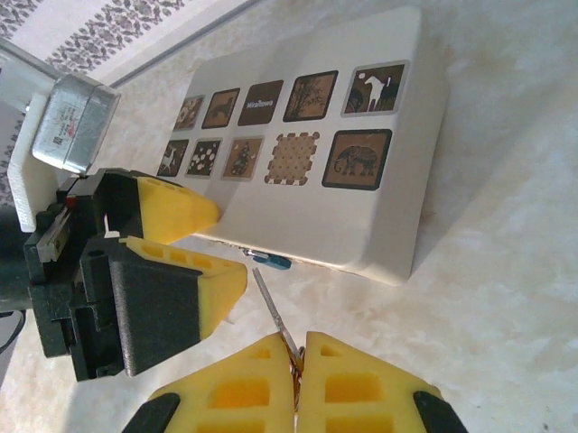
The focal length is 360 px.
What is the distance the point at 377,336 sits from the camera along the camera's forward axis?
260 mm

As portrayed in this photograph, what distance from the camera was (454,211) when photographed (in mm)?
255

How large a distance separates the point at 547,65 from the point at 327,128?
6.52 inches

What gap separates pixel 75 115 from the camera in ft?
0.51

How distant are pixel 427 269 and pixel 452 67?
0.17 meters

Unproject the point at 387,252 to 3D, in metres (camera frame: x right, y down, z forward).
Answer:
(0.060, 0.019, 0.217)

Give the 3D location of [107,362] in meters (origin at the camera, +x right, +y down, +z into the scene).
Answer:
(-0.084, 0.066, 0.163)

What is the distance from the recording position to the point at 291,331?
305mm

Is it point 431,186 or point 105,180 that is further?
point 431,186

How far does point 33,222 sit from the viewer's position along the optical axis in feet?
0.55

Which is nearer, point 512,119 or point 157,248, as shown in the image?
point 157,248

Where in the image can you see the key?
(273, 311)

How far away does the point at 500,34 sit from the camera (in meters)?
0.28

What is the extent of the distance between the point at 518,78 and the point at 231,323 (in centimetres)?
31.7

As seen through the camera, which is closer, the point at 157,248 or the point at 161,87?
the point at 157,248

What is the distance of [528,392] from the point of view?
0.655 feet

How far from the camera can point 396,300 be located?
0.26m

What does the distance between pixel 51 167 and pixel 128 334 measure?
0.321 feet
